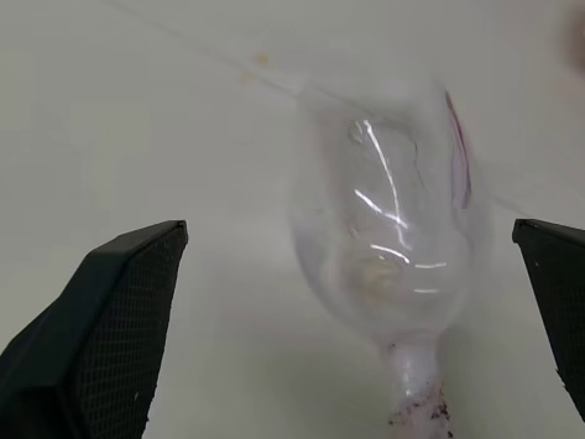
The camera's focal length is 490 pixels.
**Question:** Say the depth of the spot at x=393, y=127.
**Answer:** 233 mm

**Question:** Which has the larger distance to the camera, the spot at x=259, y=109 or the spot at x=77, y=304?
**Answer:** the spot at x=259, y=109

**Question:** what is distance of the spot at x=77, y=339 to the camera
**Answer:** 62 mm

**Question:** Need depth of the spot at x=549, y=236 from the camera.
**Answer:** 89 mm

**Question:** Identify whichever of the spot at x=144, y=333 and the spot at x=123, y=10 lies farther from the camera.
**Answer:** the spot at x=123, y=10

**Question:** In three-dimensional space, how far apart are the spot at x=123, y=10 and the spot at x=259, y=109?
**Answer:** 94 mm

